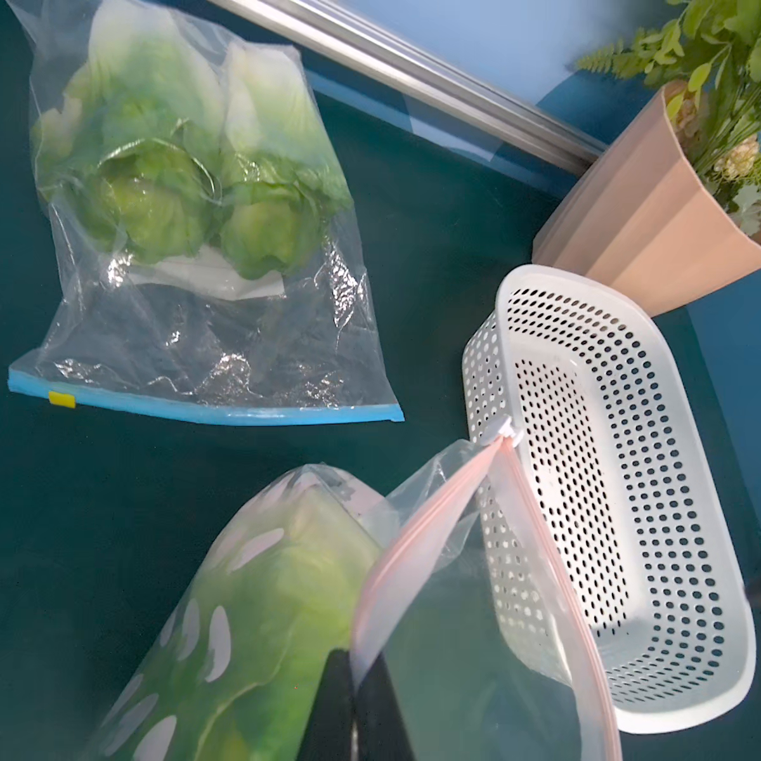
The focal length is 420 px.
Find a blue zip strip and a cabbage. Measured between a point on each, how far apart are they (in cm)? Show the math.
Blue zip strip: at (26, 384), depth ≈ 24.9 cm
Cabbage: at (284, 181), depth ≈ 28.7 cm
Difference across the image ≈ 19.5 cm
Depth difference = 28.7 − 24.9 = 3.8 cm
Straight-line distance = √(difference across the image² + depth difference²) = √(19.5² + 3.8²) = 19.9 cm
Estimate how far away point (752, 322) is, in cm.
62.6
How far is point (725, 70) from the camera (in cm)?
36.7
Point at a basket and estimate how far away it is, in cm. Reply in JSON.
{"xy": [567, 357], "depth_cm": 48.6}
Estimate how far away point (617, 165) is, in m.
0.407
